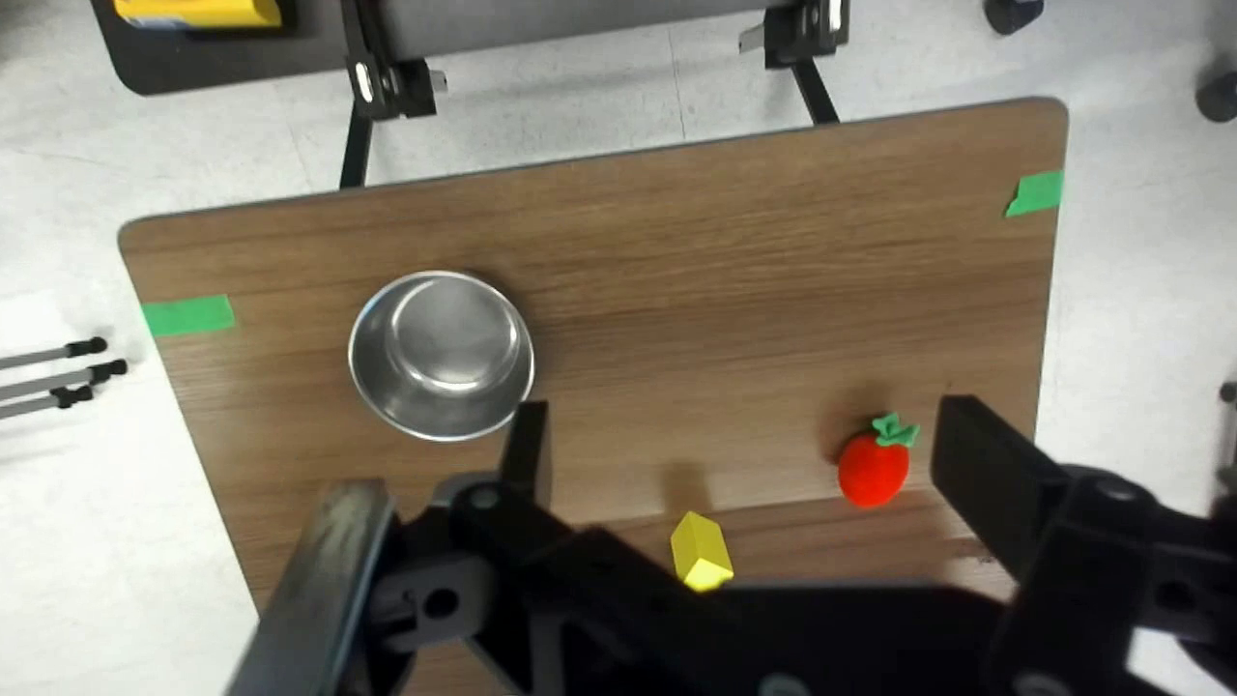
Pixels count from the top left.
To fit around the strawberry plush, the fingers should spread 1.9 in.
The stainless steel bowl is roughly 4.8 in across.
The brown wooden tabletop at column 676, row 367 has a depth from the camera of 20.7 in.
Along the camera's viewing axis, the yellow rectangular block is 20.5 in out.
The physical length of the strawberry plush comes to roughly 2.8 in.
